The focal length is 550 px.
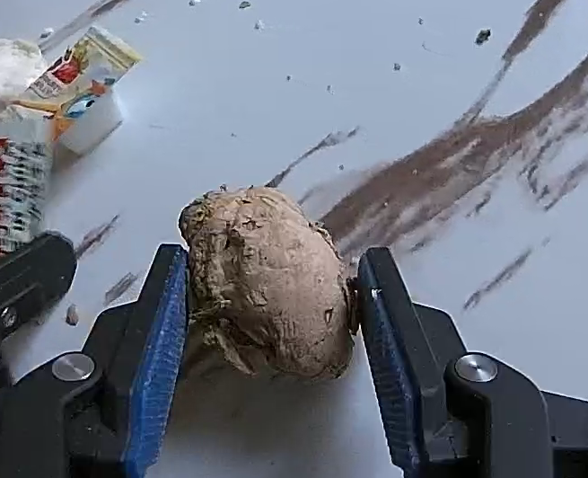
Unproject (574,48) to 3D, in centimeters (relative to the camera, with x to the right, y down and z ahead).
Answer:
(9.9, -6.1, 16.7)

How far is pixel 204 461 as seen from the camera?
5.37 inches

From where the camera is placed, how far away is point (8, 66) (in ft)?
0.625

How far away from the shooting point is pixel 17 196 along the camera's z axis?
160 mm

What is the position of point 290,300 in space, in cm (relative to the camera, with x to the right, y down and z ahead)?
(-0.1, 1.3, 11.2)

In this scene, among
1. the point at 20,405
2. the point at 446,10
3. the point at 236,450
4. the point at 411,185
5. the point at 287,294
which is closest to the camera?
the point at 20,405

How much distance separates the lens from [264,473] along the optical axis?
13.2 centimetres

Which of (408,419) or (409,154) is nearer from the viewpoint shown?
(408,419)

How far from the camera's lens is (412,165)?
162mm

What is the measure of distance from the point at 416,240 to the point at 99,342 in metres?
0.092

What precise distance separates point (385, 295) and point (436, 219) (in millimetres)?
56

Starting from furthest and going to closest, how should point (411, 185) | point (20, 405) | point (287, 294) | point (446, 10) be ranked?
point (446, 10), point (411, 185), point (287, 294), point (20, 405)

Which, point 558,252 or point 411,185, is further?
point 411,185

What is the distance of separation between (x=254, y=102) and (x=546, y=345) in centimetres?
12.3

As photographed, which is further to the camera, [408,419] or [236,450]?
[236,450]

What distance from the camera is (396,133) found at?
0.169 m

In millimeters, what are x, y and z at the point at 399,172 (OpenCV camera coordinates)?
(31, -19, 162)

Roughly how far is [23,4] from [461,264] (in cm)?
26.8

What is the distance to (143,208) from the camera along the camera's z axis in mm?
178

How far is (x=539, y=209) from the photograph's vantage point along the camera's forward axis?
14.6 cm

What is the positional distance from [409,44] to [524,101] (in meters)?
0.047

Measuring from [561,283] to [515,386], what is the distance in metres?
0.068

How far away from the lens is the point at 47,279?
0.141 metres
